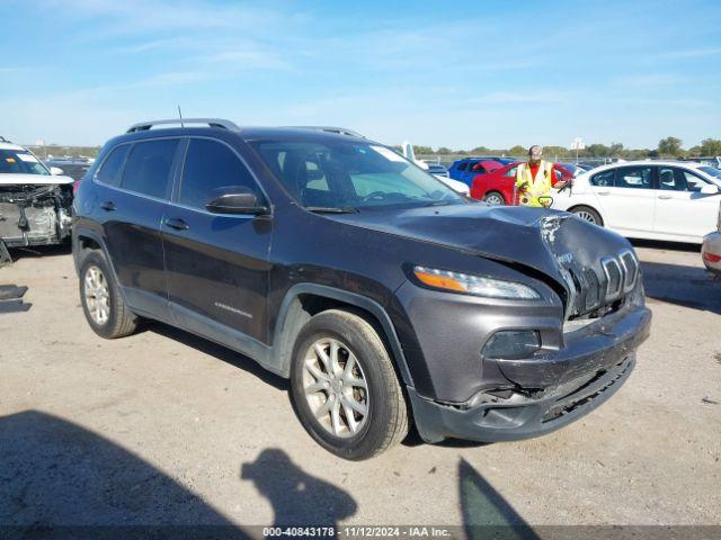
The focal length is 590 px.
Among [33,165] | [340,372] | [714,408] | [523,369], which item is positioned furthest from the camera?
[33,165]

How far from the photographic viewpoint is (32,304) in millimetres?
6555

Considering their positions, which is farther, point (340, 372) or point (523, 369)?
point (340, 372)

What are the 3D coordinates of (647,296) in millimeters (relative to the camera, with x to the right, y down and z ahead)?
(3396, 314, 6945)

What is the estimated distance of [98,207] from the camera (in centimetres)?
496

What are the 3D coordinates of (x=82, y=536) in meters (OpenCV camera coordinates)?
(-1.24, 1.19, 2.61)

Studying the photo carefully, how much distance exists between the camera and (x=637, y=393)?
414 centimetres

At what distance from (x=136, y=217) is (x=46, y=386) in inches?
54.4

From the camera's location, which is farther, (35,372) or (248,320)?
(35,372)

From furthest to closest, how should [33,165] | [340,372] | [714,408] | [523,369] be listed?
[33,165] → [714,408] → [340,372] → [523,369]

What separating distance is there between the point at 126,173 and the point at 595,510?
13.5 ft

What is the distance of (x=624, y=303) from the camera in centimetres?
346

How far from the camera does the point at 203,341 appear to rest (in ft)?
17.1

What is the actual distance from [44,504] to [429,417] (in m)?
1.91

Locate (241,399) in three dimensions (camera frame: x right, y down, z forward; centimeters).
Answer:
(-81, 89, 399)

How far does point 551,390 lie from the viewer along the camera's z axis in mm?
2760

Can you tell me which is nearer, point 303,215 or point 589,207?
point 303,215

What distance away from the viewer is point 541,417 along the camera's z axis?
2766 mm

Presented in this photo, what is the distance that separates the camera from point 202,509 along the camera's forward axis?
2.81 metres

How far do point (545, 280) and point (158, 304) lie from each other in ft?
9.49

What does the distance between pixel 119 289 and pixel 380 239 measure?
9.32 ft

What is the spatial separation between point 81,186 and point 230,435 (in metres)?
3.13

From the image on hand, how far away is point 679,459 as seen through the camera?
3254 millimetres
